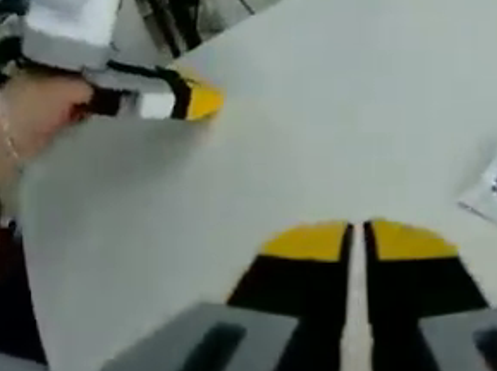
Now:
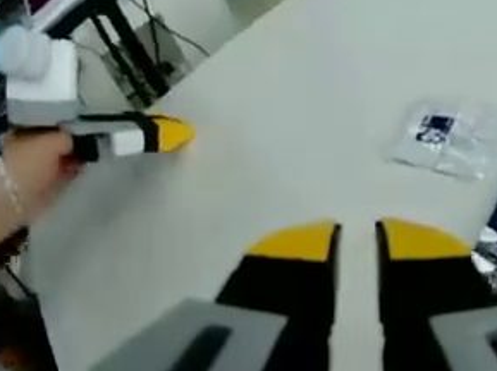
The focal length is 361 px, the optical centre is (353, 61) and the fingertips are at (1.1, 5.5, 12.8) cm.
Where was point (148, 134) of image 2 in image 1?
[179, 99]
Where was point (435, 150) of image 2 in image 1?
out of view
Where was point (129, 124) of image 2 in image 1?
[161, 84]
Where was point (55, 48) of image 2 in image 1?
out of view
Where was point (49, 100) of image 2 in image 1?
[75, 39]
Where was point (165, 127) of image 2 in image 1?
[198, 94]
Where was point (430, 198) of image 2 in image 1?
out of view
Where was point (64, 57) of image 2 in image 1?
out of view
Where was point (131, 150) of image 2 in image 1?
[157, 114]
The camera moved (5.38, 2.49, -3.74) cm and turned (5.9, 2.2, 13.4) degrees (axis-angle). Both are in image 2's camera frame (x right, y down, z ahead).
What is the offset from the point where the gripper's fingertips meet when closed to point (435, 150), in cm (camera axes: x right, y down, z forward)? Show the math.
Same point in image 1: out of view, so can't triangulate
Estimated depth ≈ 21.7 cm
Right of the camera ≈ 5.1 cm
Down from the camera ≈ 5.6 cm
Offset = (right, down, depth) - fingertips = (5.1, 5.6, 21.7) - (1.1, 5.5, 12.8) = (4.0, 0.1, 8.9) cm
Between the fingers? no
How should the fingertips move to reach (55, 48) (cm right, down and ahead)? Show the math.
Same point in image 1: out of view, so can't triangulate
Estimated depth ≈ 21.1 cm
Right of the camera ≈ -23.4 cm
Down from the camera ≈ -1.0 cm
Offset = (right, down, depth) - fingertips = (-23.4, -1.0, 21.1) - (1.1, 5.5, 12.8) = (-24.5, -6.5, 8.3) cm
Between the fingers? no
